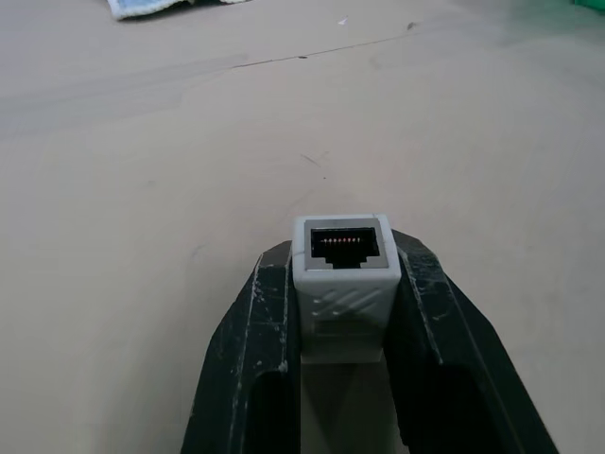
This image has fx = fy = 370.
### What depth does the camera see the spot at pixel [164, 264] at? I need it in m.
about 0.121m

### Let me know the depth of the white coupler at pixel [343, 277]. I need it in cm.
about 7.0cm

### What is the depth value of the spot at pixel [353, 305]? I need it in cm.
about 7.4cm

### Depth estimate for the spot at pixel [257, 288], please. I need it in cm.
about 6.9cm

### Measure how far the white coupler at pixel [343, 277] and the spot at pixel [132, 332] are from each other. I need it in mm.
about 67mm

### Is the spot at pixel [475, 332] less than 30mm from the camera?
no

